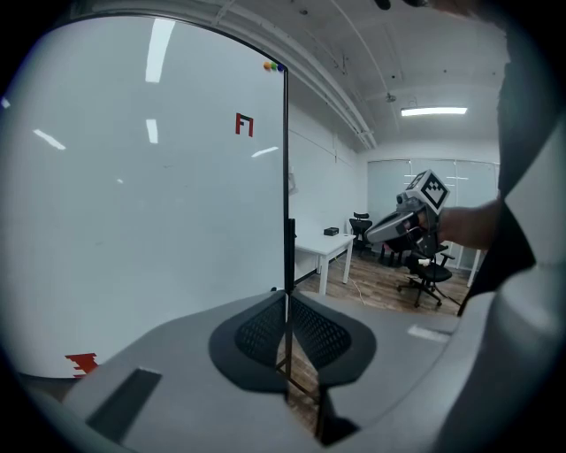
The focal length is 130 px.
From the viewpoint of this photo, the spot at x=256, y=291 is 0.4 meters away.
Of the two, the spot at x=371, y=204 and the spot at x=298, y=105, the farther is the spot at x=371, y=204.
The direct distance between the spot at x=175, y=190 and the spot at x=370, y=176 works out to 4.0 meters.
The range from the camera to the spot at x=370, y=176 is 3.1 meters.
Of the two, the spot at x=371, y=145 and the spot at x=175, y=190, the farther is the spot at x=371, y=145.
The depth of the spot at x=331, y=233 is 1.9 meters.
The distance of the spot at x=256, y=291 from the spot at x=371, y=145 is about 4.2 meters.
